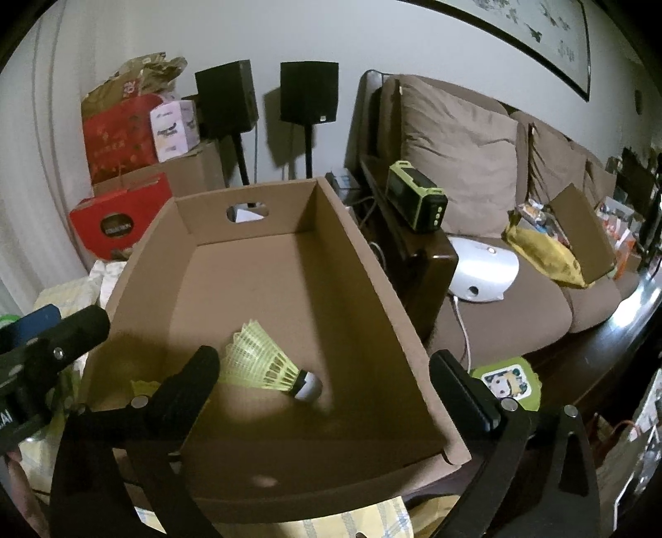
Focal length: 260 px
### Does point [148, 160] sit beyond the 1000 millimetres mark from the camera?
nope

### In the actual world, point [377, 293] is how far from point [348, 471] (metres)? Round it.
~0.14 metres

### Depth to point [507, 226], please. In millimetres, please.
~728 millimetres

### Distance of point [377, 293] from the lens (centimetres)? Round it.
~18 centimetres

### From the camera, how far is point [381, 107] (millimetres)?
~746 millimetres

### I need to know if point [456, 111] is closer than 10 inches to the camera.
nope

